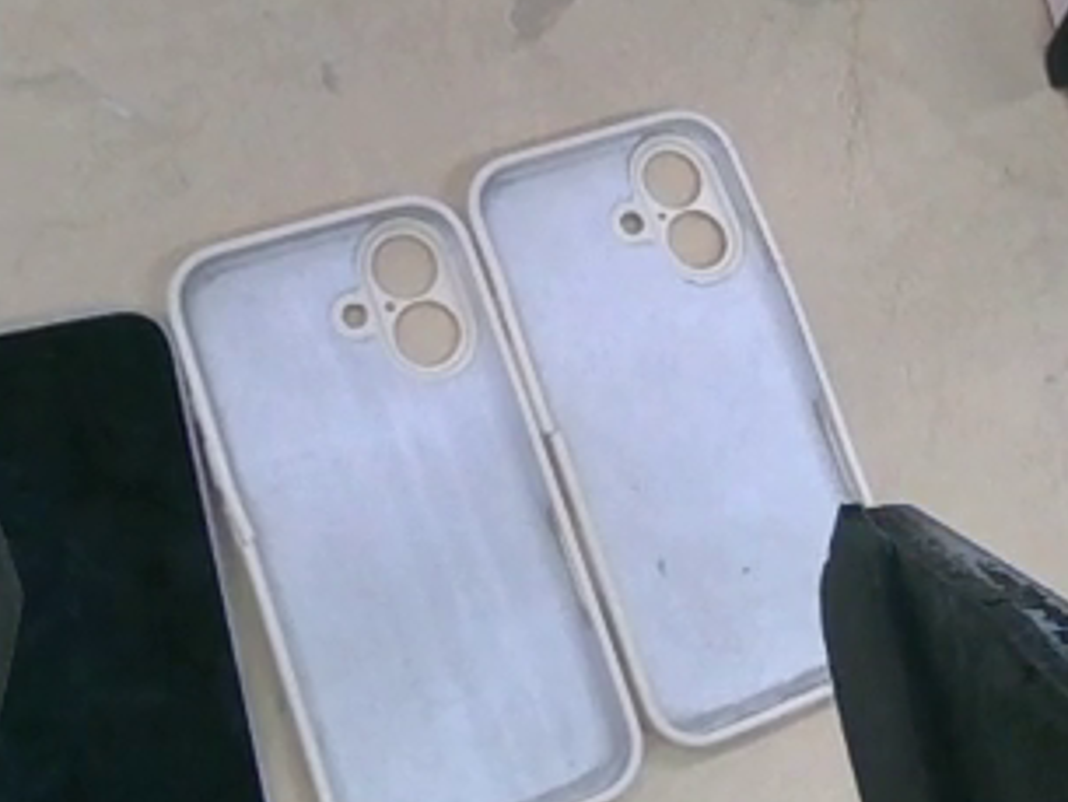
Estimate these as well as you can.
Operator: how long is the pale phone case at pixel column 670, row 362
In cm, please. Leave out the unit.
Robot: 15.4
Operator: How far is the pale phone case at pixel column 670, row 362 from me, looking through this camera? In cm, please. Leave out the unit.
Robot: 38.5
